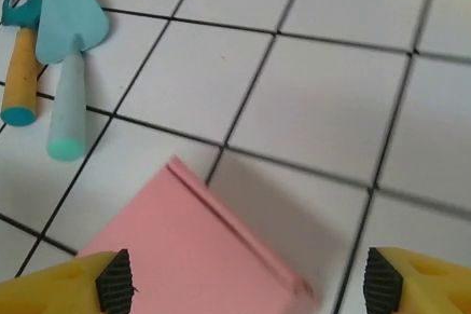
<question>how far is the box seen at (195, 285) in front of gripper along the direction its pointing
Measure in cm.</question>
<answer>7.9</answer>
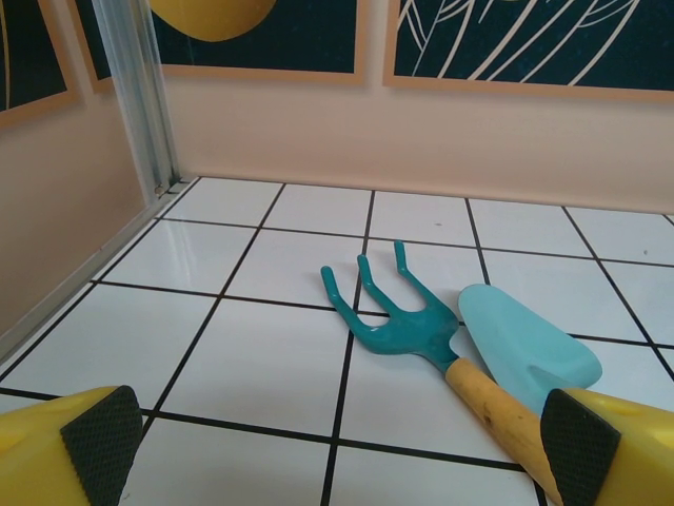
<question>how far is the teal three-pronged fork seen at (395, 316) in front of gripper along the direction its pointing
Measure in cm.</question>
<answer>16.6</answer>
